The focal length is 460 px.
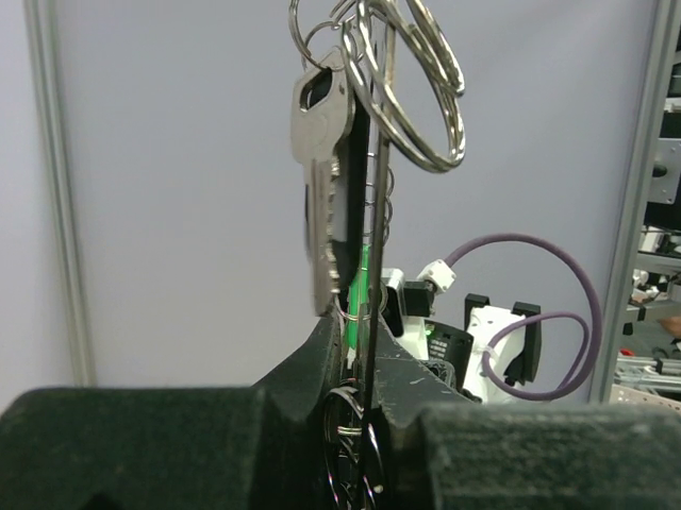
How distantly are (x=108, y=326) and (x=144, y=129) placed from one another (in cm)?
41.7

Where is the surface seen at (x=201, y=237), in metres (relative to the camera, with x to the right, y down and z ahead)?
(-0.264, -0.033, 0.882)

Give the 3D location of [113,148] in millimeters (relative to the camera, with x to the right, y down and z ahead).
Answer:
(-427, -201, 871)

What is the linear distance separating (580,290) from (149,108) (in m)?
0.831

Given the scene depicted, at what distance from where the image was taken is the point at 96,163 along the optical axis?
0.884m

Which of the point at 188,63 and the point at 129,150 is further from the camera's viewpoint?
the point at 129,150

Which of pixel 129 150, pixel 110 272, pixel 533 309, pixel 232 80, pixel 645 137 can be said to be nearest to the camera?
pixel 533 309

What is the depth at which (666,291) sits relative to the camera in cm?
92.4

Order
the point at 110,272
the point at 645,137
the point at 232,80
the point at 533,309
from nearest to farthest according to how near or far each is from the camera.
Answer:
the point at 533,309
the point at 645,137
the point at 232,80
the point at 110,272

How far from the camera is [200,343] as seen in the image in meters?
0.935

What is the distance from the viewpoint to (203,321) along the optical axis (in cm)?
92.2

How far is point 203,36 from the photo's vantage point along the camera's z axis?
0.795 meters

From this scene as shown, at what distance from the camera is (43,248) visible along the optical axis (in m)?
0.884

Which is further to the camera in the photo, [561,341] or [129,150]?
[129,150]

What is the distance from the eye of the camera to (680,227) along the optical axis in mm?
774

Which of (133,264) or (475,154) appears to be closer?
(475,154)

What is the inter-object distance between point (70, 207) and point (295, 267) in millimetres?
463

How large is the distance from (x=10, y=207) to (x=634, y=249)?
105.7 cm

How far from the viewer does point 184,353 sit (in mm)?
947

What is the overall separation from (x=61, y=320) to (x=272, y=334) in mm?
436

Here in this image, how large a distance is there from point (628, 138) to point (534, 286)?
0.278 meters

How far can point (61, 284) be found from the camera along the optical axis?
0.931 meters

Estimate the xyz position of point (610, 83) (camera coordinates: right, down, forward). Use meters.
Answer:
(0.419, -0.267, 0.697)
